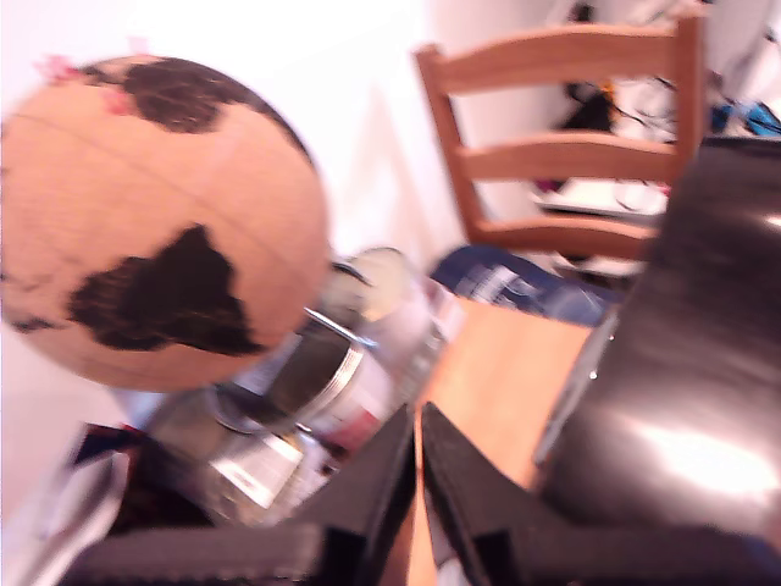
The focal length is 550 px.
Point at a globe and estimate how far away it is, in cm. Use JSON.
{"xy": [166, 226], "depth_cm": 31.2}
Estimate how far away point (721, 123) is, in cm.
111.3
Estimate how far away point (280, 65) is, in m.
0.645
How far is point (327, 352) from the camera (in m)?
0.535
